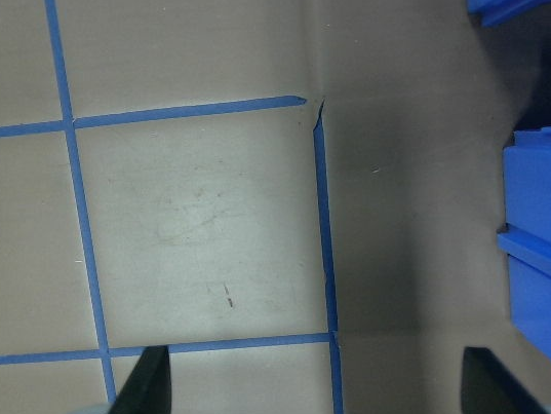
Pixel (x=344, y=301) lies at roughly forty-eight centimetres from the camera.
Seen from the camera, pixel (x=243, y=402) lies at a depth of fifty-one centimetres.
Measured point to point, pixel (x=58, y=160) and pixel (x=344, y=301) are thirty-two centimetres apart.
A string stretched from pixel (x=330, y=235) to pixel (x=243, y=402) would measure twenty centimetres.
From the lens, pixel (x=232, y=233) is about forty-eight centimetres away.
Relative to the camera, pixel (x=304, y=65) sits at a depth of forty-five centimetres.
